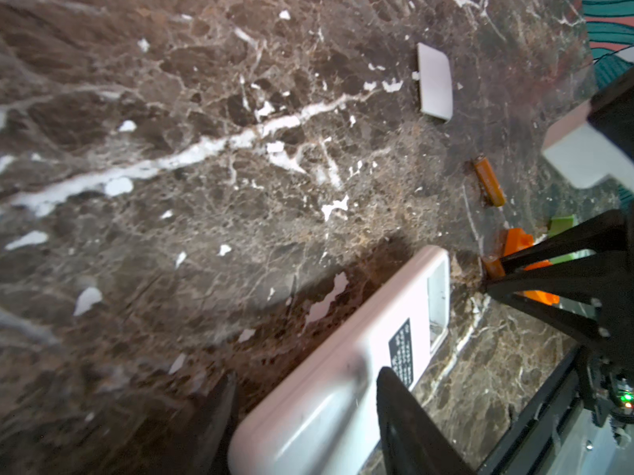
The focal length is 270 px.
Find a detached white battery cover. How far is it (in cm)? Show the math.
Location: (431, 60)
Edges: (433, 48), (437, 117)
Apparent size = √((437 - 433)² + (117 - 48)²) = 69 px
Actual size ≈ 4.9 cm
Distance from the camera = focal length · actual size / apparent size = 270 · 4.9 / 69 = 19.2 cm
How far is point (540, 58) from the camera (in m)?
0.33
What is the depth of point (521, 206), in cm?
25.8
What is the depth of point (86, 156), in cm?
8.8
